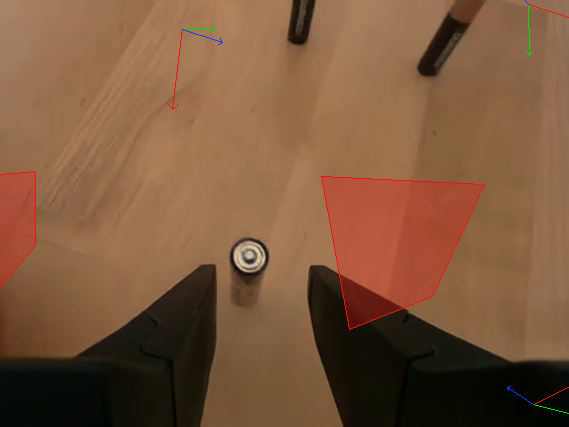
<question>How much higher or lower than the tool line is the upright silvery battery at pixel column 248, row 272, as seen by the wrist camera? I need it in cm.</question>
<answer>Up 1.0 cm.</answer>
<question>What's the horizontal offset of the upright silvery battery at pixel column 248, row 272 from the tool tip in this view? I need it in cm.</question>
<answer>Left 0.6 cm.</answer>
